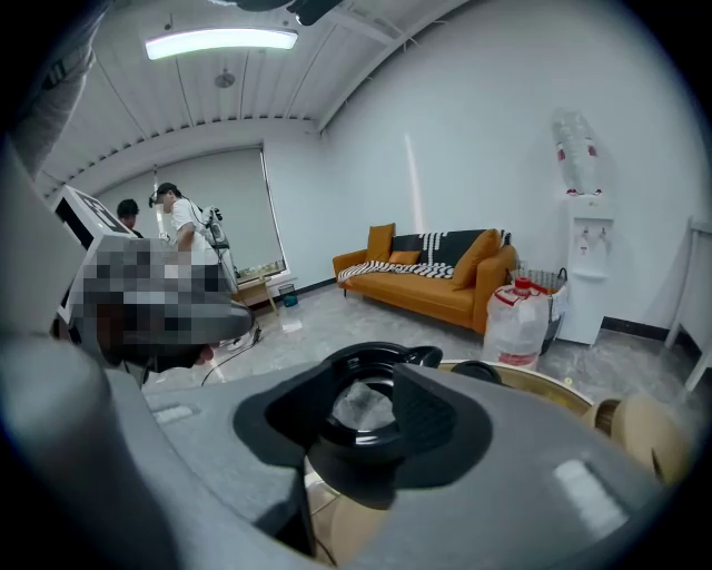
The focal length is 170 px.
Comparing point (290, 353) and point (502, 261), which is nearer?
point (502, 261)

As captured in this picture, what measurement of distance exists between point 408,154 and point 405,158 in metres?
0.062

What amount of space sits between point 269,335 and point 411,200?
2.061 m

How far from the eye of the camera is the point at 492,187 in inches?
39.87

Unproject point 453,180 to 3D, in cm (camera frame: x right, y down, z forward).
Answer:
(82.5, -88.5, 125.1)

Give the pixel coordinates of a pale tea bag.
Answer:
[359, 409]

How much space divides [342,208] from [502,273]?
8.460 ft

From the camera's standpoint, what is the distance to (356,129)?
74.67 inches

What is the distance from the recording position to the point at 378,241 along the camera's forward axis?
2.096 metres

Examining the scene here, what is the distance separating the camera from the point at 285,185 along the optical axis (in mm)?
2394

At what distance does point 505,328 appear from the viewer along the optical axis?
527 mm

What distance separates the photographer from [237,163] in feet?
6.615

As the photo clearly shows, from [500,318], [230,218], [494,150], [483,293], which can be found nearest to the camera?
[500,318]

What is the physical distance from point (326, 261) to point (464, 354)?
2.520 meters

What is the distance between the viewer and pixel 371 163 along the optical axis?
193.1cm

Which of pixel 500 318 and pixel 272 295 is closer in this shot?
pixel 500 318

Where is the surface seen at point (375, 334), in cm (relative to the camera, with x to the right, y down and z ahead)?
(12.9, 42.2, 131.4)

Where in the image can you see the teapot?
[384,359]

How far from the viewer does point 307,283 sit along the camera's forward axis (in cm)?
284.3
